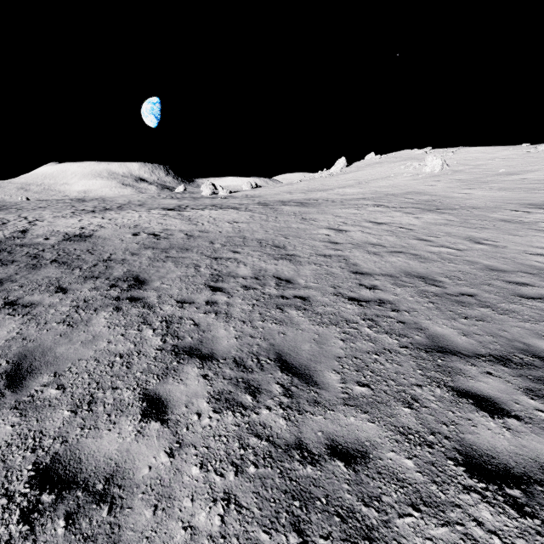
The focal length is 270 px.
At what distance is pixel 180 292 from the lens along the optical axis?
7.06 meters

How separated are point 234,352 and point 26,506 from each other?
2.70 metres

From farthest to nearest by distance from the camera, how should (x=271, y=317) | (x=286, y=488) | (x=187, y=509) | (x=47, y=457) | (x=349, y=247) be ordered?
(x=349, y=247) > (x=271, y=317) > (x=47, y=457) > (x=286, y=488) > (x=187, y=509)

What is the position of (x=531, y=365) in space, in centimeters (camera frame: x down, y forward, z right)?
(142, 410, 392)

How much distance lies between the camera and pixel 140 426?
311 centimetres

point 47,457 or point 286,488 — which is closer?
point 286,488

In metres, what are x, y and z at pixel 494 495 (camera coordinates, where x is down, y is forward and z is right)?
(1.97, 2.39, 1.95)

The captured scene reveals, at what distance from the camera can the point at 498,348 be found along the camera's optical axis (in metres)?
4.55

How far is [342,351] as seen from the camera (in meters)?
4.50

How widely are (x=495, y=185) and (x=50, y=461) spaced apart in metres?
35.8

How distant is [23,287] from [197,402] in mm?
7298

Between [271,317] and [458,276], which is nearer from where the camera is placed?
[271,317]

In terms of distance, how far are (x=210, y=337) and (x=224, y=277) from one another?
3474 millimetres

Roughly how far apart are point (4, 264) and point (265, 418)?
1189 centimetres

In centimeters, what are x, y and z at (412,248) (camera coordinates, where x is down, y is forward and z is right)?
(-95, 1101, 569)

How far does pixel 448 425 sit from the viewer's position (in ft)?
10.2

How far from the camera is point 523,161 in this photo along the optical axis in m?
35.3

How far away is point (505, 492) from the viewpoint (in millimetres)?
2412

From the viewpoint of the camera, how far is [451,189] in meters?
27.9

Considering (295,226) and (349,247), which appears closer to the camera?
(349,247)

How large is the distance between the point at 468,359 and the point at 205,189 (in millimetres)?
63266

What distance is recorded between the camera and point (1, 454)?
2787 mm

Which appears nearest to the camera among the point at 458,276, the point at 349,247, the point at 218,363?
the point at 218,363
